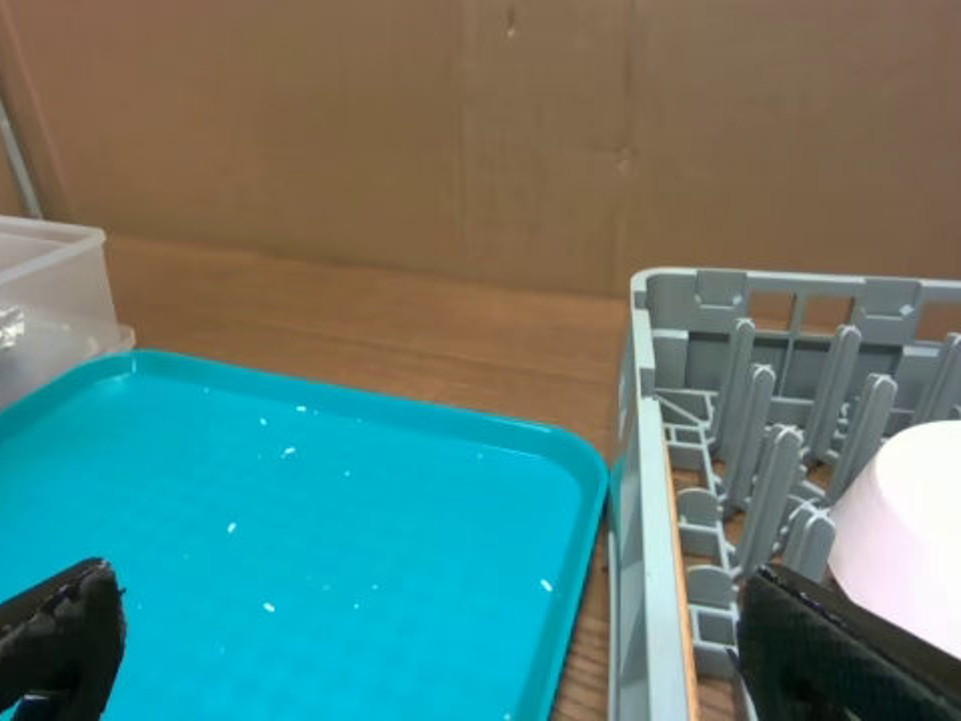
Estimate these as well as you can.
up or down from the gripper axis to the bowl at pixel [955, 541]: down
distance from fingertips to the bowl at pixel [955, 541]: 0.21 metres
